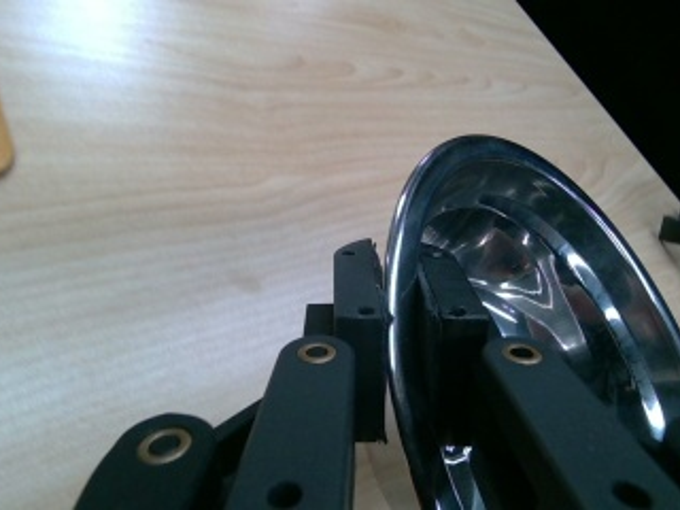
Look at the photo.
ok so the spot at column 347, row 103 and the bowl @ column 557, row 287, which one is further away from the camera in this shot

spot at column 347, row 103

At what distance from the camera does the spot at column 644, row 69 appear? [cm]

68.2

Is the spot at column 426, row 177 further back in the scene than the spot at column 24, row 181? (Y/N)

N.

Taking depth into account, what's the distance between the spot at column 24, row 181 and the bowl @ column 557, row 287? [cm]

20.8

